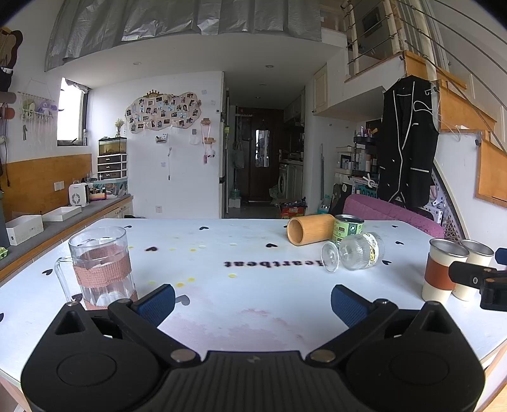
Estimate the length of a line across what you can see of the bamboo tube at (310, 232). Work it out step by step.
Physical size ~ 6.9 cm
Edges: (309, 215), (312, 242)
Apparent size = sqrt((312 - 309)**2 + (242 - 215)**2) = 27 px
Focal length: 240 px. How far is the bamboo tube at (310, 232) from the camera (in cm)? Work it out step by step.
Distance = focal length * physical size / apparent size = 240 * 6.9 / 27 = 61.3 cm
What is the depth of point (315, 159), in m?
2.622
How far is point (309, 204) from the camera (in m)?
2.853
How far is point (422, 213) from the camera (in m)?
0.913
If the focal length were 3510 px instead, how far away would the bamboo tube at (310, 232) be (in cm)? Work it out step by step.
Distance = focal length * physical size / apparent size = 3510 * 6.9 / 27 = 897.0 cm
